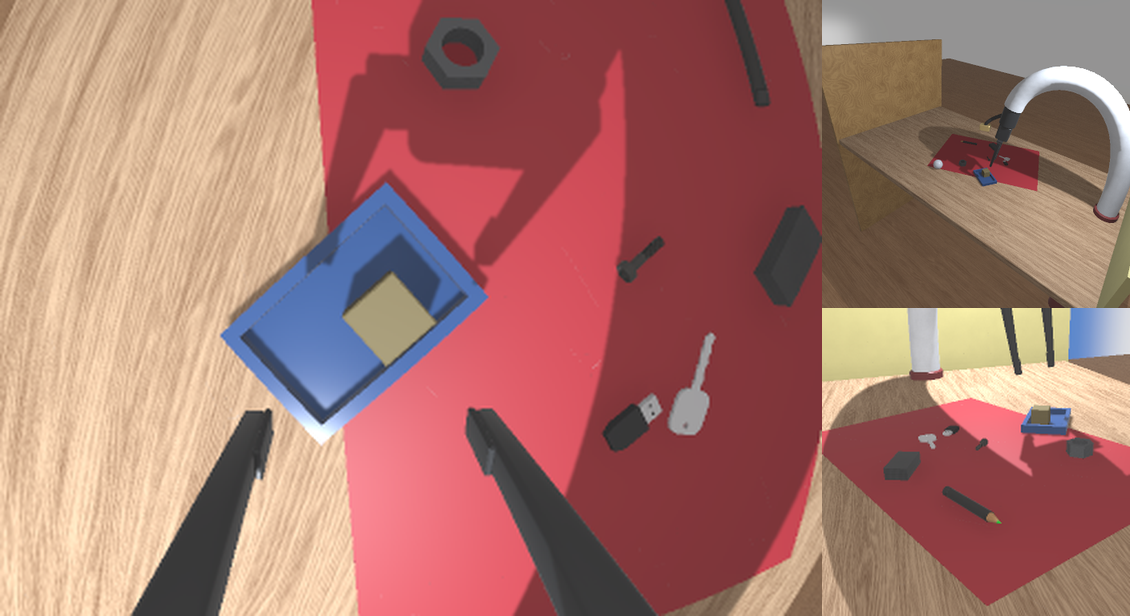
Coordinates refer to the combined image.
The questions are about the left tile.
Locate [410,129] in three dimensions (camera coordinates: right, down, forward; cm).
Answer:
(0.1, -8.6, 22.4)

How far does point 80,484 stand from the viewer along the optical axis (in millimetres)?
224

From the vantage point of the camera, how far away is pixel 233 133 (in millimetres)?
216

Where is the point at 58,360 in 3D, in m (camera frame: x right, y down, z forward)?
(-0.193, 0.033, 0.217)

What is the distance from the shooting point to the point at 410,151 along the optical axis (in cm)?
22.5

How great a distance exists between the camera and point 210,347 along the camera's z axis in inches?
8.86

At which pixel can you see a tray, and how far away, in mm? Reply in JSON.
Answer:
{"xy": [314, 296], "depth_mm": 224}

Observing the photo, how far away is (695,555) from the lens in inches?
10.60

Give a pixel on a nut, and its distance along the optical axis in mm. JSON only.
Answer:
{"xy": [471, 40], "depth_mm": 215}

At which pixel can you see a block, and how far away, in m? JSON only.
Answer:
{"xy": [789, 256], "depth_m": 0.238}

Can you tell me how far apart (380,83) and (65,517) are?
12.36 inches

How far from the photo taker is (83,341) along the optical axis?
8.56 inches

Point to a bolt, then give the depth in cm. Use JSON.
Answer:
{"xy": [639, 261], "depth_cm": 23.4}

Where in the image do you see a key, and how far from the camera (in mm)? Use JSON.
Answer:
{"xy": [692, 398], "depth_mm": 252}

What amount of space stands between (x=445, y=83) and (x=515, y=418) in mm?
170

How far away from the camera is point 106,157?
0.210 meters

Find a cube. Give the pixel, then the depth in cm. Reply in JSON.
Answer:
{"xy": [387, 319], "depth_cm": 20.0}

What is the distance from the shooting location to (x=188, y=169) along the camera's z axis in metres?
0.215
